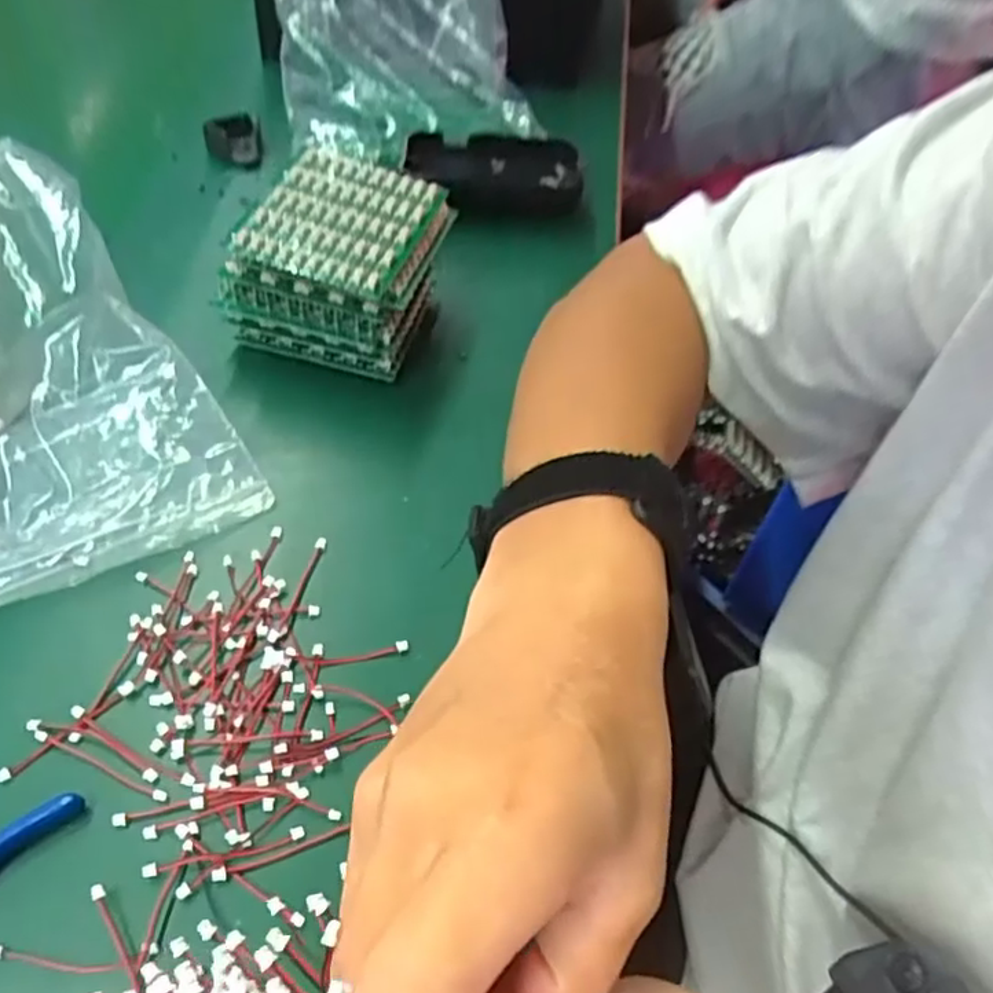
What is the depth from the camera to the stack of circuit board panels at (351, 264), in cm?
40.7
